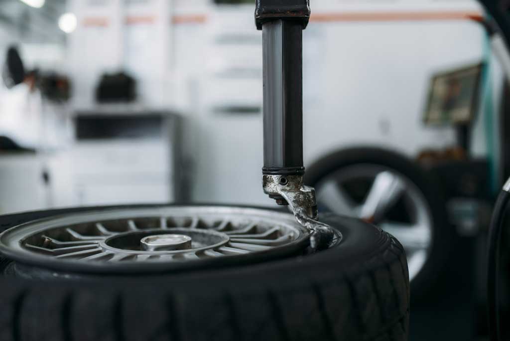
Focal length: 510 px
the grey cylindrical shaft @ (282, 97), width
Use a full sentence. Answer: A grasp on the grey cylindrical shaft @ (282, 97) requires a jaw opening of about 56 millimetres.
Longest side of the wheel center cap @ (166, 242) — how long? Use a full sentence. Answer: The maximum extent of the wheel center cap @ (166, 242) is roughly 81 millimetres.
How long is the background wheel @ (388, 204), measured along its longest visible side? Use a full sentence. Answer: From one end to the other, the background wheel @ (388, 204) is roughly 546 millimetres.
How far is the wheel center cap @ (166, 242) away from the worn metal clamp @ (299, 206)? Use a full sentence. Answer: Measured in 3D, the distance from the wheel center cap @ (166, 242) to the worn metal clamp @ (299, 206) is 222 millimetres.
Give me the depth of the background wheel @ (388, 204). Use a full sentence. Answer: Measured from the camera, the background wheel @ (388, 204) is 1857 millimetres away.
